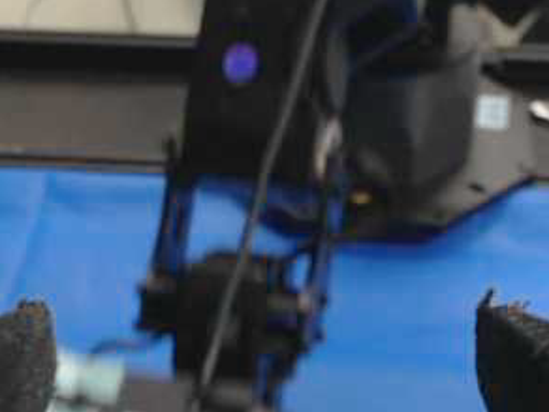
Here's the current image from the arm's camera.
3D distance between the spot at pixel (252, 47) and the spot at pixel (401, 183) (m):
0.353
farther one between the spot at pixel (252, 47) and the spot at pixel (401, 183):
spot at pixel (401, 183)
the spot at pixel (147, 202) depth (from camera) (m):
0.750
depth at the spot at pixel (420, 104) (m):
0.707
